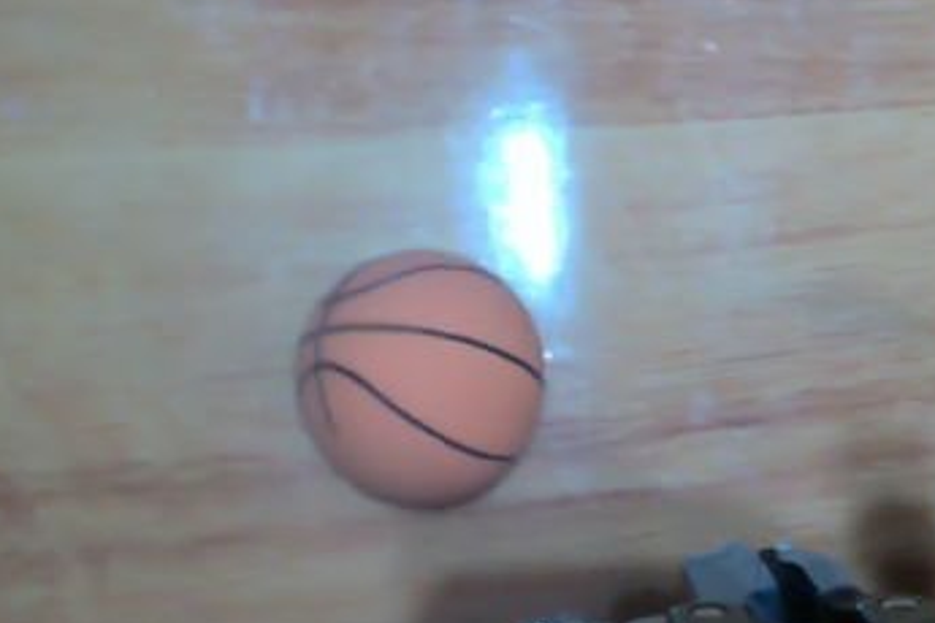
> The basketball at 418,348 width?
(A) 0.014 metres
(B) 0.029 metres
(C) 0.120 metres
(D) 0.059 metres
D
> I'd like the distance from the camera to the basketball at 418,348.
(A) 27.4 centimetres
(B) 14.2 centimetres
A
